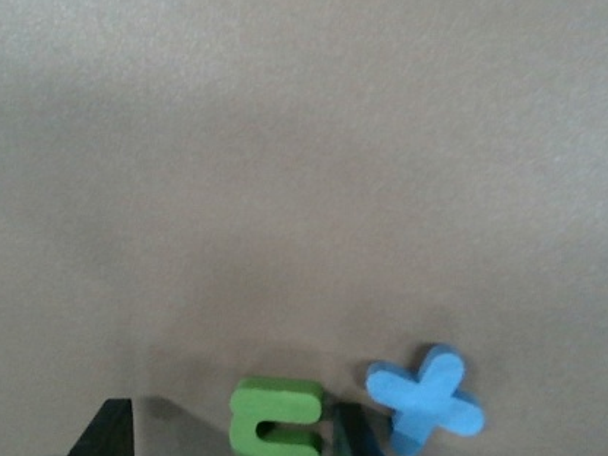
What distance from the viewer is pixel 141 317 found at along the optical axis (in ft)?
0.510

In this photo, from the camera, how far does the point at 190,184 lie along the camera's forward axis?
5.86 inches

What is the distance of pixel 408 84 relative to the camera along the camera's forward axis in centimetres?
14.0

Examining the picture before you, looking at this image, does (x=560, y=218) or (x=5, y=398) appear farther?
(x=5, y=398)

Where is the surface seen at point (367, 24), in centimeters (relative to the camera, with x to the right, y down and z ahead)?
(1.5, -4.9, 13.9)

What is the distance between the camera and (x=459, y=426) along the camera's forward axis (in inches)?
5.63

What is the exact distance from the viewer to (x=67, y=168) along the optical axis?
152 mm

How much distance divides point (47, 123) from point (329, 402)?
10.8 centimetres

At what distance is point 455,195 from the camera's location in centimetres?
14.2

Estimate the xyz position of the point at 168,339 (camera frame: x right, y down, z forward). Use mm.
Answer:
(-38, 31, 155)

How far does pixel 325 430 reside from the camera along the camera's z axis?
15.4cm

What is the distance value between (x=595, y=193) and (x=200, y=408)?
116 millimetres

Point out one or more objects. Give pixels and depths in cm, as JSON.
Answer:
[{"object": "green c-shaped letter", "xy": [246, 424], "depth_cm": 14.6}]

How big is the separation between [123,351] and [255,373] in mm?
38

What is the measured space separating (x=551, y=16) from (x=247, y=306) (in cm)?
10.2

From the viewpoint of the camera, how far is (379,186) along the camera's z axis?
5.67 inches
